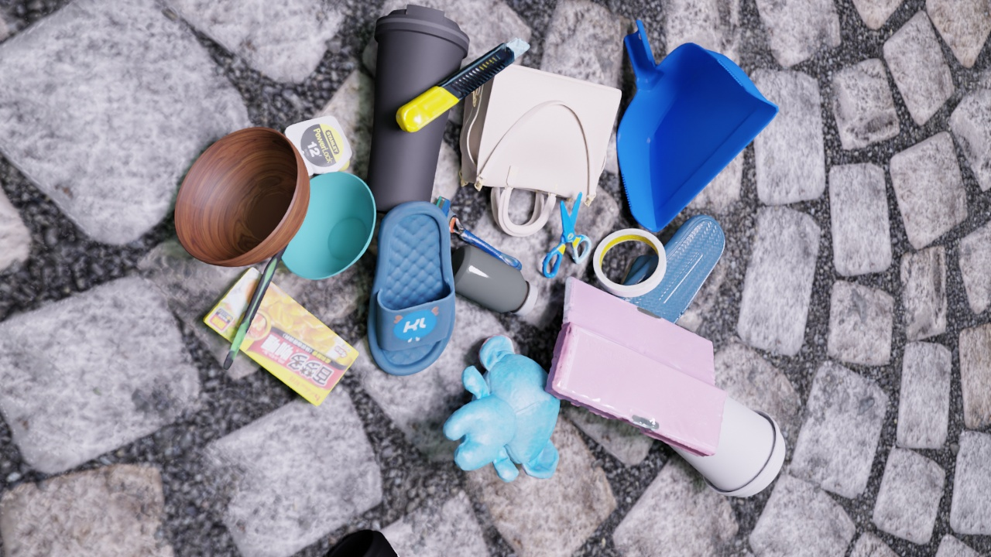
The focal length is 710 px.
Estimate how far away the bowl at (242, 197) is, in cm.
71.9
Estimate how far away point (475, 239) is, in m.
0.86
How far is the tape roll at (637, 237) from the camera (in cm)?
93.7
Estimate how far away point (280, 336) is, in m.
0.75
